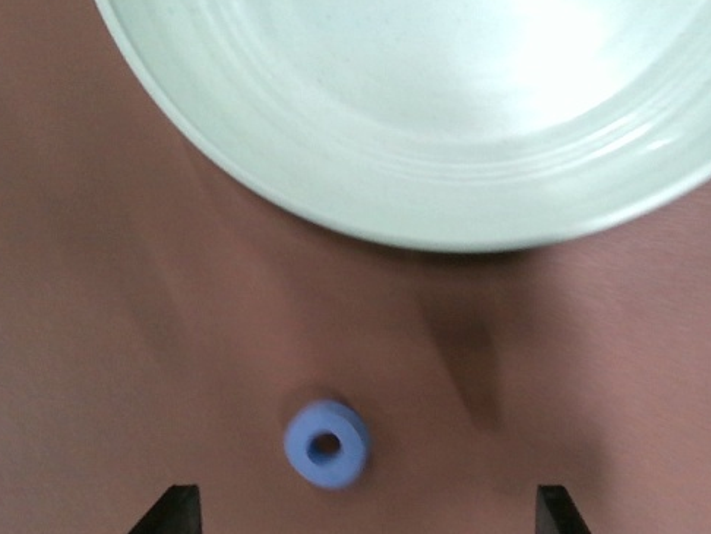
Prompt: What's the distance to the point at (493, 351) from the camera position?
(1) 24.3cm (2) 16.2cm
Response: (2)

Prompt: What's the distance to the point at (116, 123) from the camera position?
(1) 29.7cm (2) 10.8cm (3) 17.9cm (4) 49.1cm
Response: (3)

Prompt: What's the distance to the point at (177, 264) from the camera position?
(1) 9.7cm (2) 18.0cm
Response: (2)

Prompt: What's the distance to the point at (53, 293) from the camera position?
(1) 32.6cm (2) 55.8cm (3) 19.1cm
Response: (3)

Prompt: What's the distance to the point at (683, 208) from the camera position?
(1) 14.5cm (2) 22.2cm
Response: (1)

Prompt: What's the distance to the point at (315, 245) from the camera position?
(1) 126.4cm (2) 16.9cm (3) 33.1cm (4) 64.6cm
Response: (2)

